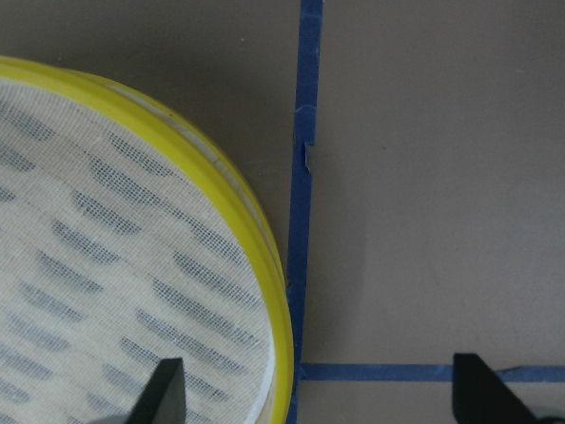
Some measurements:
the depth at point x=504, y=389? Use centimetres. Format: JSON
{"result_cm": 12.0}
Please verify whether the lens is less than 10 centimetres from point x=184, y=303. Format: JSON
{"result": false}
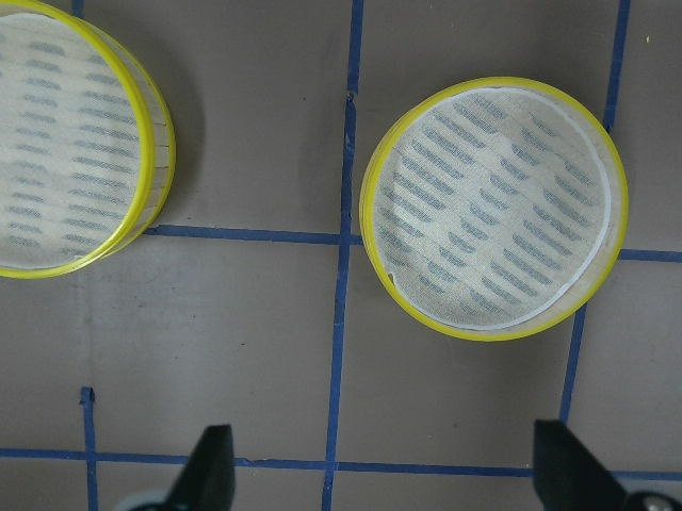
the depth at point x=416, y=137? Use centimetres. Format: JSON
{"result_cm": 43.1}
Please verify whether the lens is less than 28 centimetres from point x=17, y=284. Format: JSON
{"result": false}
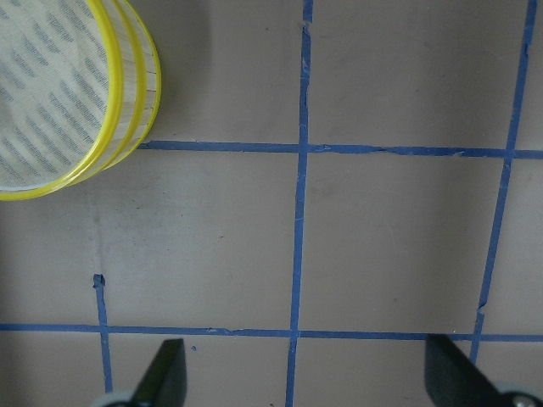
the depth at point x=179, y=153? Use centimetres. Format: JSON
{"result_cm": 45.5}
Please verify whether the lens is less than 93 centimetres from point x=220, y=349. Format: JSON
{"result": true}
